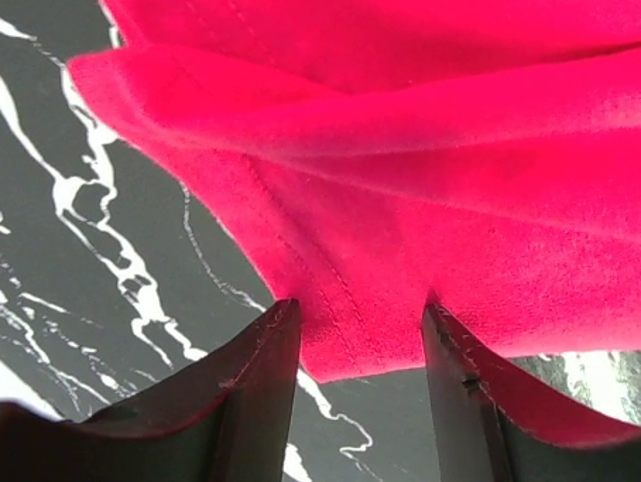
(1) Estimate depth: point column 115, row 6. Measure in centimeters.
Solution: 11.6
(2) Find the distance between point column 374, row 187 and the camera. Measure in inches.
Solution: 4.7
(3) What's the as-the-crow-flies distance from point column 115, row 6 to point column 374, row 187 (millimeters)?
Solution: 65
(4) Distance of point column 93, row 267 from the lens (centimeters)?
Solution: 18.9
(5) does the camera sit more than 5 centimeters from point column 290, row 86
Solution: yes
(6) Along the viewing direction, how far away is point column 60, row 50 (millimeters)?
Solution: 138
